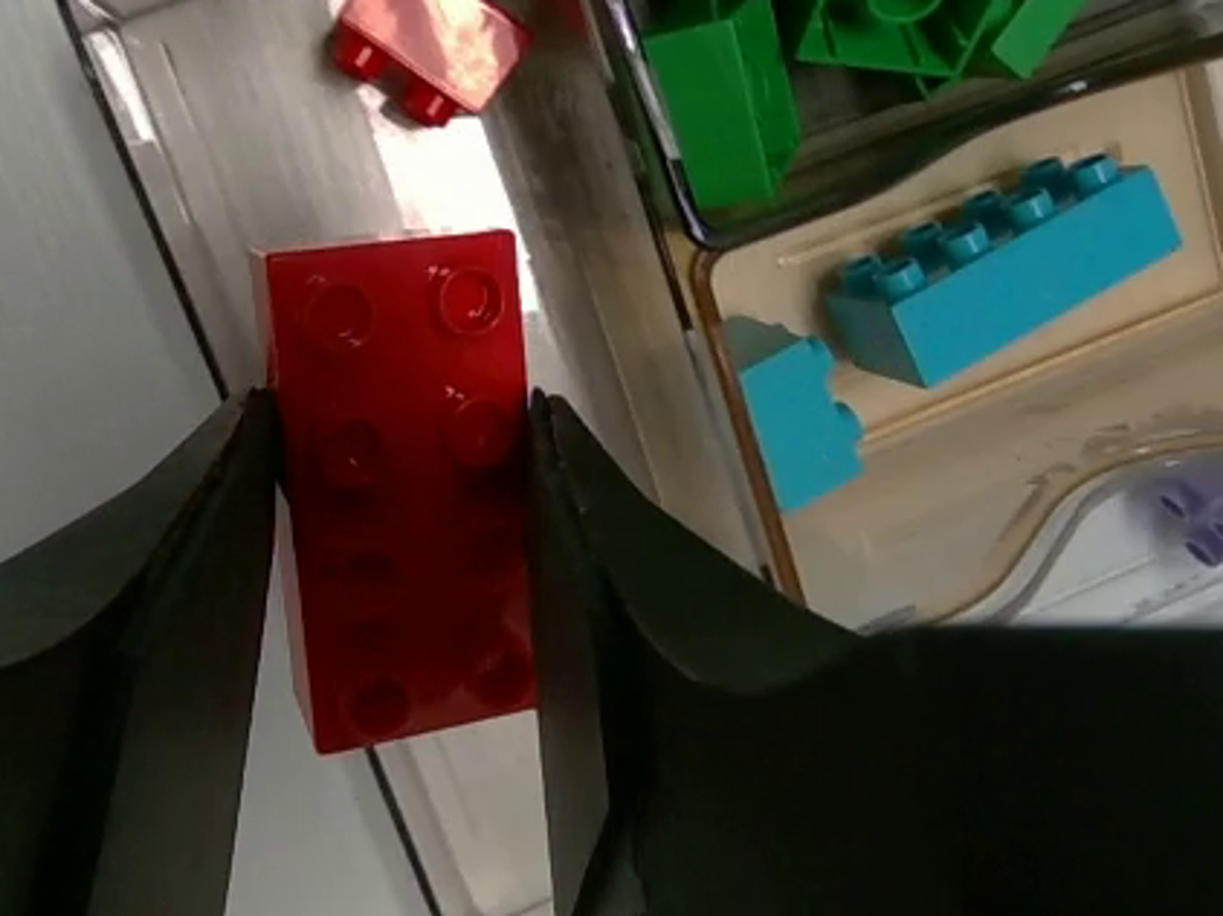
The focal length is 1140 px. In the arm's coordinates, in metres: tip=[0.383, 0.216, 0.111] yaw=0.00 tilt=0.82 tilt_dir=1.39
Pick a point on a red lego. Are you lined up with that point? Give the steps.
Red lego: at (389, 334)
Where the gripper would land, going straight down: (405, 418)
Error right in the image ≈ -0.003 m
Error up in the image ≈ 0.013 m
Image right, in the arm's axes = (cos(yaw), sin(yaw)) = (cos(0.00), sin(0.00)) = (1.000, 0.000)
Image up, in the arm's axes = (-sin(yaw), cos(yaw)) = (0.000, 1.000)
Move = error right * image right + error up * image up = -0.003 * (1.000, 0.000) + 0.013 * (0.000, 1.000) = (-0.003, 0.013) m
New position = tip + move = (0.383, 0.216) + (-0.003, 0.013) = (0.380, 0.229) m
Distance to move = sqrt((-0.003)^2 + 0.013^2) = 0.013 m
Lined up (within 0.02 m)? 0.013 < 0.02, so yes
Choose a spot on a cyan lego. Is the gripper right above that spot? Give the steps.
Cyan lego: at (963, 288)
Where the gripper would land, going straight down: (405, 418)
Error right in the image ≈ 0.122 m
Error up in the image ≈ 0.011 m
Image right, in the arm's axes = (cos(yaw), sin(yaw)) = (cos(0.00), sin(0.00)) = (1.000, 0.000)
Image up, in the arm's axes = (-sin(yaw), cos(yaw)) = (0.000, 1.000)
Move = error right * image right + error up * image up = 0.122 * (1.000, 0.000) + 0.011 * (0.000, 1.000) = (0.122, 0.011) m
New position = tip + move = (0.383, 0.216) + (0.122, 0.011) = (0.505, 0.227) m
Distance to move = sqrt(0.122^2 + 0.011^2) = 0.122 m
Lined up (within 0.02 m)? 0.122 >= 0.02, so no
